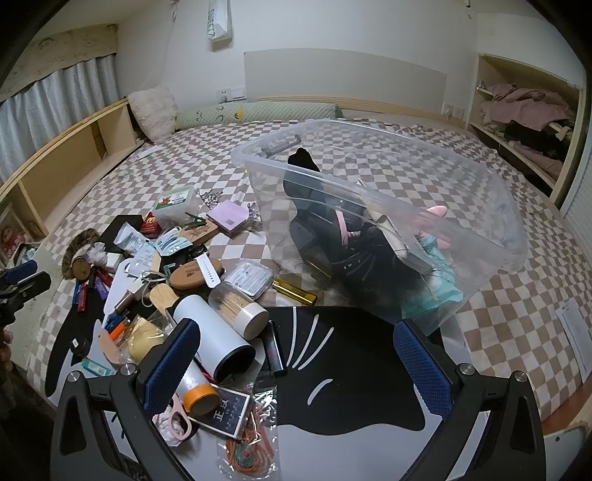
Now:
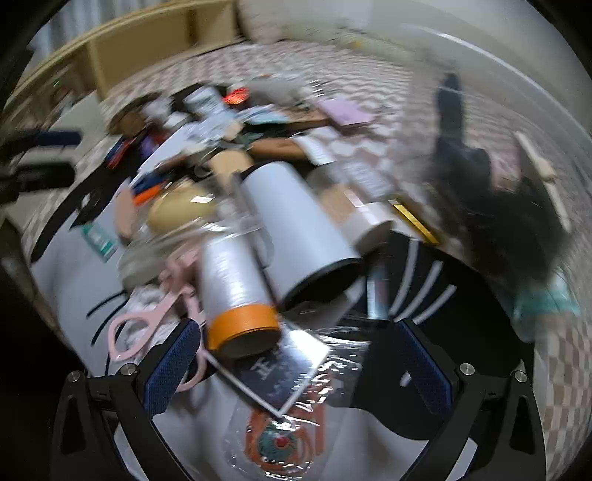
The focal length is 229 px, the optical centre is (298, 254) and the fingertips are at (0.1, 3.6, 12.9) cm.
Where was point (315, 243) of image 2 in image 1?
[219, 343]
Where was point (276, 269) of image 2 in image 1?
[204, 363]
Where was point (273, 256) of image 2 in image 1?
[202, 357]
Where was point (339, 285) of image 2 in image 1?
[243, 361]
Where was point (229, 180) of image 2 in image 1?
[165, 313]
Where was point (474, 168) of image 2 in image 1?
[329, 231]
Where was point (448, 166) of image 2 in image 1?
[311, 236]
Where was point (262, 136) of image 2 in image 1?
[175, 265]
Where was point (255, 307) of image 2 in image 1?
[200, 386]
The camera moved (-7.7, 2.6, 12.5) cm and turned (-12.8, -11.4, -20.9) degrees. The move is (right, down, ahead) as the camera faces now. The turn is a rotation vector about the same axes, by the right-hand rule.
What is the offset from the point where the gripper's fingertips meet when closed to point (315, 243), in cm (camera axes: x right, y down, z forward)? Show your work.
In image 1: (219, 343)
Lens distortion: too large to triangulate
Depth ≈ 14.6 cm
Right of the camera = (x - centre x) * depth / focal length = (315 - 298) * 14.6 / 229 = 1.1 cm
Down from the camera = (y - centre y) * depth / focal length = (243 - 254) * 14.6 / 229 = -0.7 cm
From the fingertips = (right, down, depth) - fingertips = (1.1, -0.7, 14.6) - (0.1, 3.6, 12.9) = (1.0, -4.3, 1.7) cm
Would the fingertips close on that exact spot? no
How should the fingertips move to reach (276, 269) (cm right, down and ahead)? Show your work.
In image 1: (204, 363)
Lens distortion: too large to triangulate
Depth ≈ 14.7 cm
Right of the camera = (x - centre x) * depth / focal length = (276 - 298) * 14.7 / 229 = -1.4 cm
Down from the camera = (y - centre y) * depth / focal length = (269 - 254) * 14.7 / 229 = 1.0 cm
From the fingertips = (right, down, depth) - fingertips = (-1.4, 1.0, 14.7) - (0.1, 3.6, 12.9) = (-1.5, -2.6, 1.8) cm
Would the fingertips close on that exact spot? no
